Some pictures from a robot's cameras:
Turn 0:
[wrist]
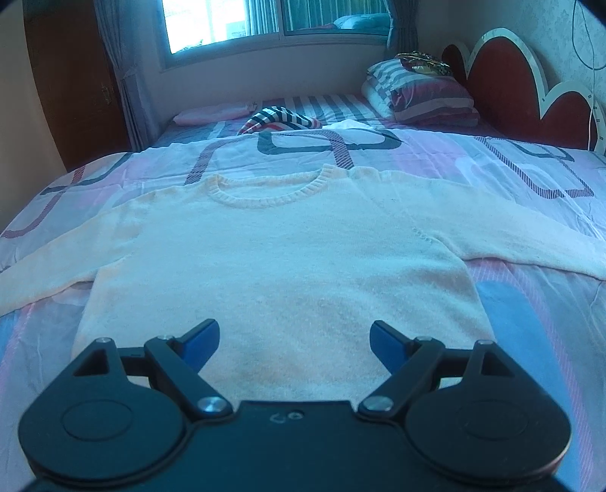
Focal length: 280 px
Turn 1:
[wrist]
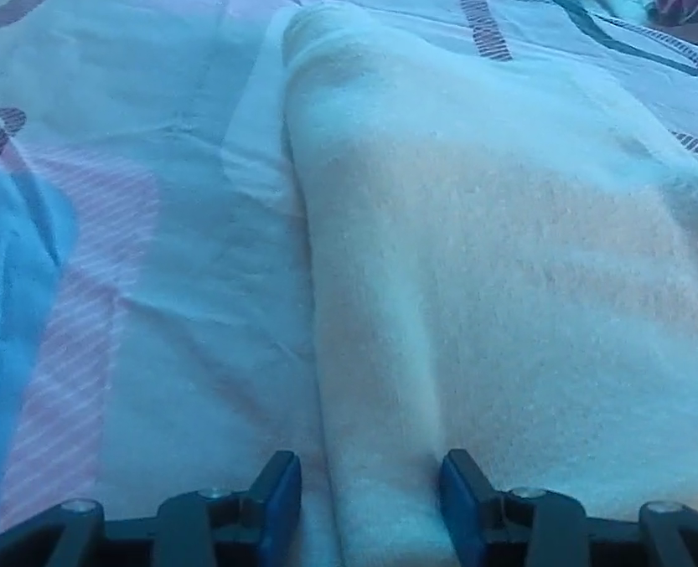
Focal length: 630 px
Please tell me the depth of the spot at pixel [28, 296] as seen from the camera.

About 7.5 inches

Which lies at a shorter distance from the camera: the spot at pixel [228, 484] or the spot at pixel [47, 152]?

The spot at pixel [228, 484]

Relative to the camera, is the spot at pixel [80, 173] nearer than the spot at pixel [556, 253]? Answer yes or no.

No

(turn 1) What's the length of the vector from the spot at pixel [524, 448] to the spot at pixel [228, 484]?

About 3.1 inches

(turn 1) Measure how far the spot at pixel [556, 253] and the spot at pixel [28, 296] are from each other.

About 6.9 inches

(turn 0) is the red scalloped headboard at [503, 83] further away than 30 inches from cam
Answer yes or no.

Yes

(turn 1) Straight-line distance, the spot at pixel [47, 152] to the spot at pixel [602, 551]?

About 10.1 inches

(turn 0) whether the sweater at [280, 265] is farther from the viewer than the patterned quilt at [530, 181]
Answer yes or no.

No

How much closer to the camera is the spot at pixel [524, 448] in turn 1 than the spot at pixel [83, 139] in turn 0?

61.4 inches

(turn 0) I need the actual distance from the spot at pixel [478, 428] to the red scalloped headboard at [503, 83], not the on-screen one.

About 67.5 inches

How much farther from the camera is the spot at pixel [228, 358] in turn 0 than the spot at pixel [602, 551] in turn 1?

4.2 inches

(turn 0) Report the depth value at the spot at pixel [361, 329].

About 8.1 inches

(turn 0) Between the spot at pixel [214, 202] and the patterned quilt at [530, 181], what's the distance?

About 20.7 inches

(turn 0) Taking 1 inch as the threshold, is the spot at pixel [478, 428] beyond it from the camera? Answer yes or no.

Yes

